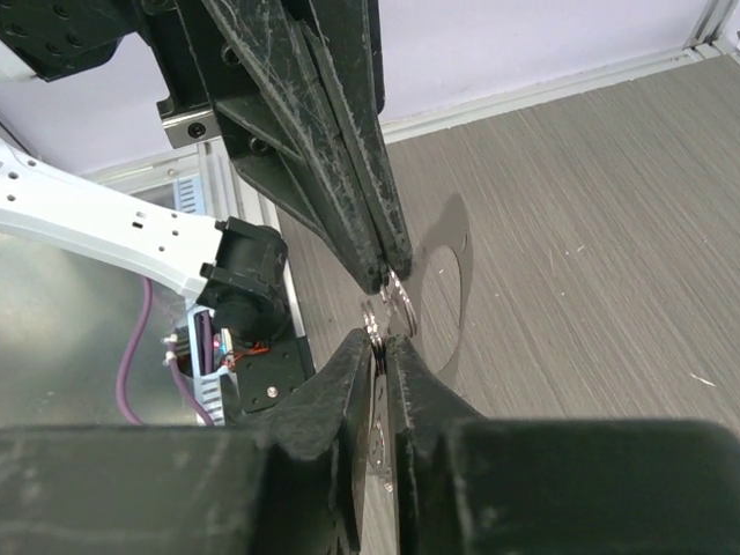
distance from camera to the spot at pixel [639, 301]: 21 in
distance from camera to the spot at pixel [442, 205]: 25 in
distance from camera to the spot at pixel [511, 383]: 20 in
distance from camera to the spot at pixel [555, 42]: 29 in
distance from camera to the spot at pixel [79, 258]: 25 in
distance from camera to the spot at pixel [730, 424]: 18 in
